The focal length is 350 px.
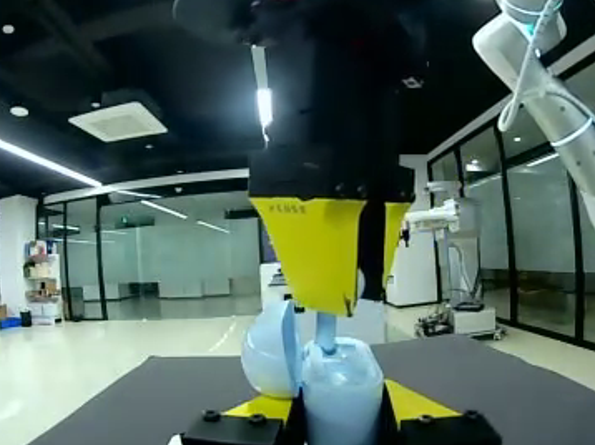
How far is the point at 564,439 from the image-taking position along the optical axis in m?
0.205

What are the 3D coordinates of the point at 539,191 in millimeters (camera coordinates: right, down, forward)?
(2235, -340, 2706)

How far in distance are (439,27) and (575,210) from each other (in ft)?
6.194

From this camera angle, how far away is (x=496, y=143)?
3400 millimetres

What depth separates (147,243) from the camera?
17.018ft

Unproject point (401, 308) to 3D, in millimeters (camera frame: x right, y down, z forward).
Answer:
(1305, 1084, 4206)

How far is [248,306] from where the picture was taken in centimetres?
485.6

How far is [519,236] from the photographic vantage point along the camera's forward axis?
3.016m

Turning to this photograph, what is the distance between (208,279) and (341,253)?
516.1cm

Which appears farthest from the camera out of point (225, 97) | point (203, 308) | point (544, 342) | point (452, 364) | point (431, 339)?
point (203, 308)

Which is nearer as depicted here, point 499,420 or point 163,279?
point 499,420

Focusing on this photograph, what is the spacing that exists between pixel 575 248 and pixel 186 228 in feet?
16.188

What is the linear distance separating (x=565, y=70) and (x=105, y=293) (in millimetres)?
6660

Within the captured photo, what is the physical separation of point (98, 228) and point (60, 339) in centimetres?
218.6

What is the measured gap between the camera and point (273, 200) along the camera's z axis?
9.4 centimetres

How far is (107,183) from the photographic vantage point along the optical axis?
17.500ft

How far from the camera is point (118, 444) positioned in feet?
0.976

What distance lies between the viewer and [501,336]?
263.0 cm

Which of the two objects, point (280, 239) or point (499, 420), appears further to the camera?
point (499, 420)

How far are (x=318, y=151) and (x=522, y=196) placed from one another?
3.660 m

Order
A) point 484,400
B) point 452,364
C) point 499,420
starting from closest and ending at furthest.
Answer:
point 499,420 → point 484,400 → point 452,364

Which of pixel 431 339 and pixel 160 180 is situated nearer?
pixel 431 339

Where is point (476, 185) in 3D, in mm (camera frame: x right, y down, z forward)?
(2148, -493, 3852)
